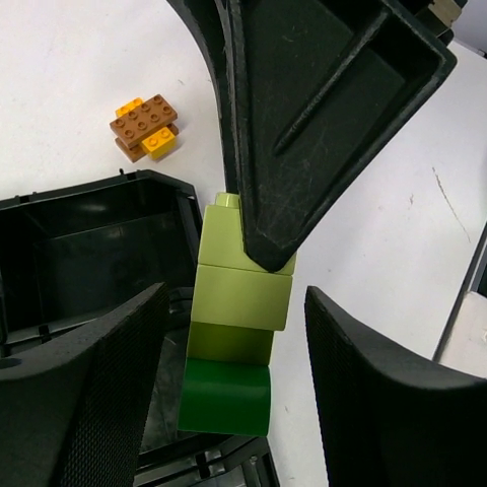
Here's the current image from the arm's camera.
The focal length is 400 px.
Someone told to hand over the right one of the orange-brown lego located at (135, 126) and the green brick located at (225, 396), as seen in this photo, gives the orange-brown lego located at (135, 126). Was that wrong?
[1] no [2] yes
[2] yes
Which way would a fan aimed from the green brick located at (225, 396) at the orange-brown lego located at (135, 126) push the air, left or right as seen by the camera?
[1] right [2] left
[2] left
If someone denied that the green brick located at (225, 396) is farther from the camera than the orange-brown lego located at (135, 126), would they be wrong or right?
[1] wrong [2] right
[2] right
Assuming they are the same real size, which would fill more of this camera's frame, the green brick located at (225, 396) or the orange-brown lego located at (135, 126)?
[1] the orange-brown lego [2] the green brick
[2] the green brick
